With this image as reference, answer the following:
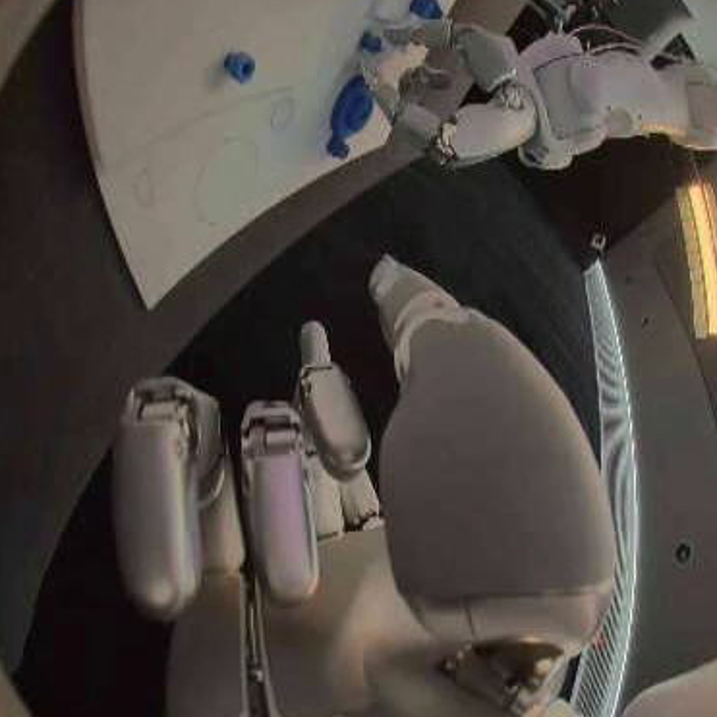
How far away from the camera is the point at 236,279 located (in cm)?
30.3

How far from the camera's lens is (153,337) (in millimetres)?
214

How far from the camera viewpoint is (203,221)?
0.606 feet

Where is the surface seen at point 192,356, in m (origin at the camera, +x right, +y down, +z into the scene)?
(-0.200, -0.004, 0.280)

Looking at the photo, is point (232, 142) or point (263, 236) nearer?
point (232, 142)

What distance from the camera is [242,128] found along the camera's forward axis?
0.15 m

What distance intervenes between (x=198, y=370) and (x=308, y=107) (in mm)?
254

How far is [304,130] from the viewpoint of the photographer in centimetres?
21.3

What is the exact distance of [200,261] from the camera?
0.734ft

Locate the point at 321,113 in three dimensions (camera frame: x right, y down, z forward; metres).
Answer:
(-0.040, -0.192, 0.214)

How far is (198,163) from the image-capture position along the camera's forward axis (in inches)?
5.62

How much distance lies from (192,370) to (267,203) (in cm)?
17.4

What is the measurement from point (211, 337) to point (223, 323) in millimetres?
21

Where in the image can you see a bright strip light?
(708, 261)

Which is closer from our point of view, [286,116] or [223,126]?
[223,126]

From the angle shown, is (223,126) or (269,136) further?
(269,136)

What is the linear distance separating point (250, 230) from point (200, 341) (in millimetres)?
121

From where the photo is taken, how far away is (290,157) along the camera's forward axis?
22.7 cm
